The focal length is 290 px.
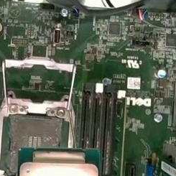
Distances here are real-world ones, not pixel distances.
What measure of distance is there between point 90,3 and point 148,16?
6.0 cm

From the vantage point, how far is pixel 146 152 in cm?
29.9

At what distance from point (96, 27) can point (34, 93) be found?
92 millimetres

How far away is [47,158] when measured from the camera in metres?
0.155

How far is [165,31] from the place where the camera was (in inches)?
11.82

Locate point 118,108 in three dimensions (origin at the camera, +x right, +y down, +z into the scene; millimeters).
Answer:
(28, 20, 289)

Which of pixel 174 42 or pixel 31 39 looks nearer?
pixel 31 39

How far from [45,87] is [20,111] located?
3.4cm

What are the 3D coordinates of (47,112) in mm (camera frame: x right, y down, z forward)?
(-40, 24, 278)

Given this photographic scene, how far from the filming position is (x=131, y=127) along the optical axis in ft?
0.973

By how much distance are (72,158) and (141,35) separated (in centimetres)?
17.8

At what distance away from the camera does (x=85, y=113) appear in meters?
0.286

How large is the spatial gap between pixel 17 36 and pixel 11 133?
0.097 meters

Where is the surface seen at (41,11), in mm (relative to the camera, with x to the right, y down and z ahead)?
(-47, -77, 281)

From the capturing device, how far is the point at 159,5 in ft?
1.019

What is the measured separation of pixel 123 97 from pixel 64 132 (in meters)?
0.066

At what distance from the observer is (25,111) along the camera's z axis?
0.274 meters

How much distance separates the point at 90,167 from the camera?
0.509 feet

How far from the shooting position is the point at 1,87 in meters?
0.276
